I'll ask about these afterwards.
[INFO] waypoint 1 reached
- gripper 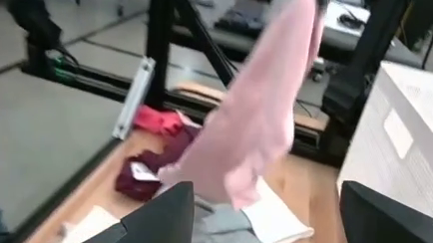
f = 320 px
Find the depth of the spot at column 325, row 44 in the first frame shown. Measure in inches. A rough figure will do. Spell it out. Thirty-four inches
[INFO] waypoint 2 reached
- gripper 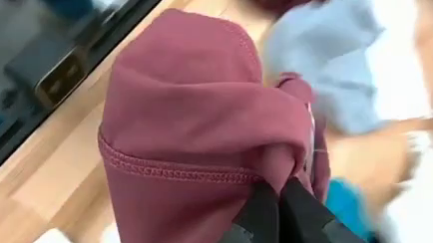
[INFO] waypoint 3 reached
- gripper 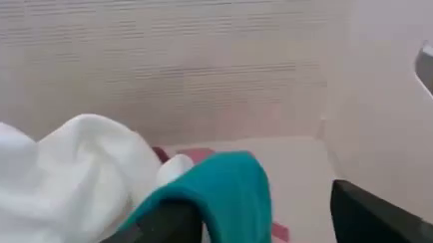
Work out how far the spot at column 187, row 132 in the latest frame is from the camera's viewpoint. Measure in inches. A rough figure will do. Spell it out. Fifteen inches
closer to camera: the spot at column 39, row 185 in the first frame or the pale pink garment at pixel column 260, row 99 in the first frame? The pale pink garment at pixel column 260, row 99 in the first frame
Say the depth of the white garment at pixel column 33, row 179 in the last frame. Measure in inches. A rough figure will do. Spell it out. Seven inches
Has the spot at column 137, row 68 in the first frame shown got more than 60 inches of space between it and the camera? Yes
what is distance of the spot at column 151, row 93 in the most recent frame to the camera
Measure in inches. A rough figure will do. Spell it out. Fourteen inches
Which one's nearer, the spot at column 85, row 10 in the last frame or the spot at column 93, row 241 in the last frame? The spot at column 93, row 241 in the last frame
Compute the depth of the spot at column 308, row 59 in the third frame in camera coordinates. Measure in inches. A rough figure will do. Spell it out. Thirteen inches
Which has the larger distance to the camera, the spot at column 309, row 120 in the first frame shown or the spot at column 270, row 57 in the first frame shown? The spot at column 309, row 120 in the first frame shown
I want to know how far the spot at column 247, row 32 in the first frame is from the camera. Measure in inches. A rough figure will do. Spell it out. Thirty-nine inches
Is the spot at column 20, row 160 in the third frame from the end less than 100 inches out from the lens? Yes
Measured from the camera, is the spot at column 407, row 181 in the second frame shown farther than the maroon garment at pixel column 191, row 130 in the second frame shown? Yes
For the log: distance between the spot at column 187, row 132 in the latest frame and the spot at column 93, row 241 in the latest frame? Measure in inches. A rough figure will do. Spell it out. Nine inches
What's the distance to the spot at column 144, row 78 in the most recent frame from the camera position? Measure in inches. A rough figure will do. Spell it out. Thirteen inches
